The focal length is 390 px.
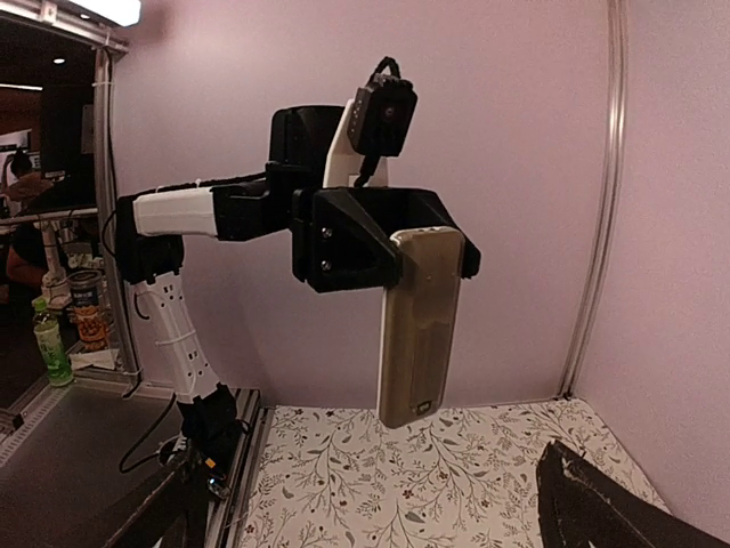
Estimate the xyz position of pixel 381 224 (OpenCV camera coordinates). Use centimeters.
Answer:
(1.0, -3.1, 25.4)

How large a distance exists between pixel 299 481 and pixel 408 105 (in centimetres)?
57.5

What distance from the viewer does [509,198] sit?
2.338 ft

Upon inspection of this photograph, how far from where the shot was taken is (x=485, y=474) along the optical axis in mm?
590

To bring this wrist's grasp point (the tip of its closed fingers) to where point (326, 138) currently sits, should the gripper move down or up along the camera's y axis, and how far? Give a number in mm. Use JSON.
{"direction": "up", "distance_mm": 164}

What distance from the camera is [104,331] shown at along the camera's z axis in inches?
34.66

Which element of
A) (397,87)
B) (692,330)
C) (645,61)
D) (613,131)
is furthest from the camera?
(613,131)

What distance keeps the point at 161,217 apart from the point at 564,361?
0.88 m

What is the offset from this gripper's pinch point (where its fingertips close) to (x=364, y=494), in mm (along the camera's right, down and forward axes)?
(-5, 301, 456)

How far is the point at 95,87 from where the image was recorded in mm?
562

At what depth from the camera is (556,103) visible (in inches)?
25.81

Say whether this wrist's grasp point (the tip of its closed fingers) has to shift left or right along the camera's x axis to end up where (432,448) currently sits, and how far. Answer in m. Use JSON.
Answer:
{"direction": "right", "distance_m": 0.120}

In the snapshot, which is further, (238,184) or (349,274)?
(238,184)

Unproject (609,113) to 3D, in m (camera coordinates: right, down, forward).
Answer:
(0.509, -0.331, 0.660)

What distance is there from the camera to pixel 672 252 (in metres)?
0.54

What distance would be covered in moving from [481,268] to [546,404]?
1.154 feet

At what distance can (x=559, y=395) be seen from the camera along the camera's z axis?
2.820 ft

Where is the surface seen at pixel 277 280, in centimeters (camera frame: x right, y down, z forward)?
(-17.2, 1.7, 73.8)

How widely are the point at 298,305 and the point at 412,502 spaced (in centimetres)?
42.3

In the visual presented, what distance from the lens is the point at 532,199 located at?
715 mm

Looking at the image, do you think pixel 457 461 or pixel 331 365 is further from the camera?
pixel 331 365

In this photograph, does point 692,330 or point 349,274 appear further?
point 692,330

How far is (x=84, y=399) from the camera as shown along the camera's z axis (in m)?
0.68

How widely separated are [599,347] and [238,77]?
917 millimetres

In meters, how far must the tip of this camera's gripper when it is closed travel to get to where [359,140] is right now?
0.21

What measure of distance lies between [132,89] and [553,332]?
1.02 meters

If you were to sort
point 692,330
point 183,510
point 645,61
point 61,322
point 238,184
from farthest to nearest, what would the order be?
point 61,322 > point 645,61 > point 692,330 > point 238,184 > point 183,510
